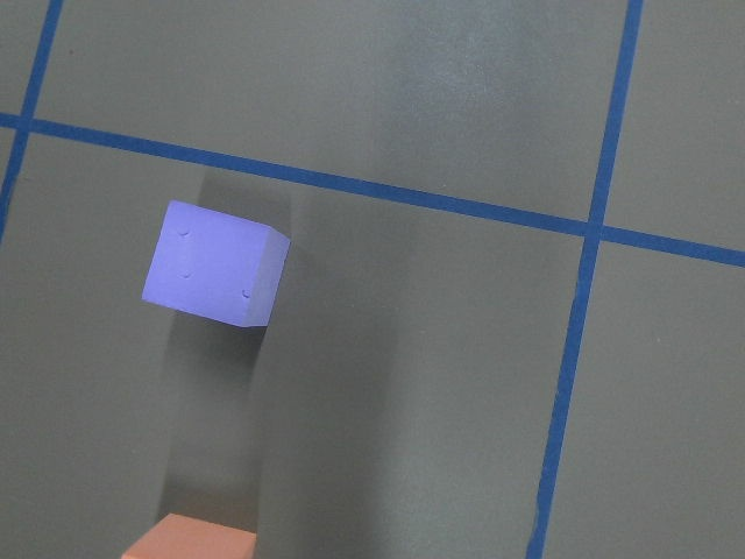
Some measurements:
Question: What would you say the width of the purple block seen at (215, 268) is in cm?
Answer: The width across the purple block seen at (215, 268) works out to 7.8 centimetres.

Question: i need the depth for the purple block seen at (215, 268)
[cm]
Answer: Relative to the camera, the purple block seen at (215, 268) sits at a depth of 30.7 centimetres.

